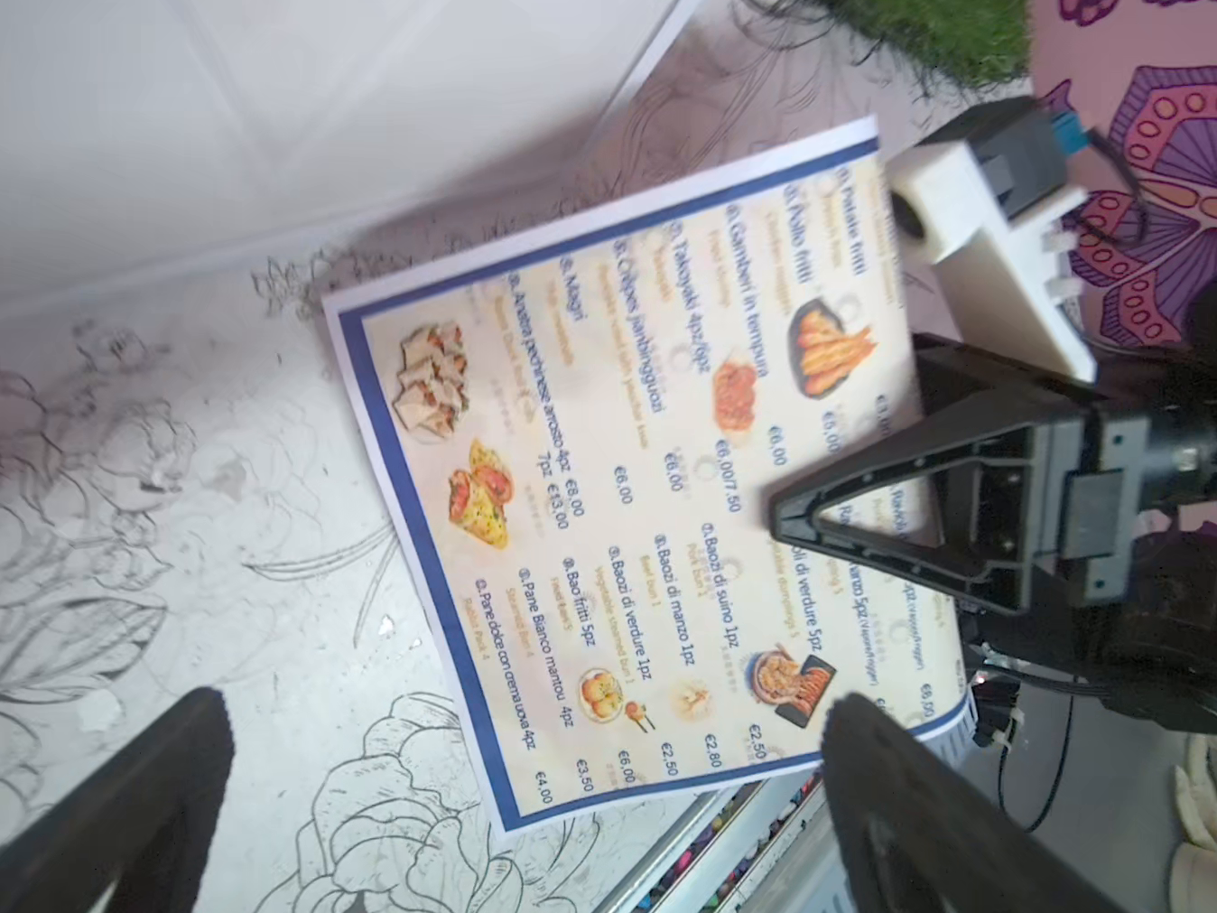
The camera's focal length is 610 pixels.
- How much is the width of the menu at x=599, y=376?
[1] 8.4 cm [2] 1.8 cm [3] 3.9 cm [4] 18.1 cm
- [4] 18.1 cm
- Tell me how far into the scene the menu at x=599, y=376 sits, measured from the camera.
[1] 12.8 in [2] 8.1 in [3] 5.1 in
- [2] 8.1 in
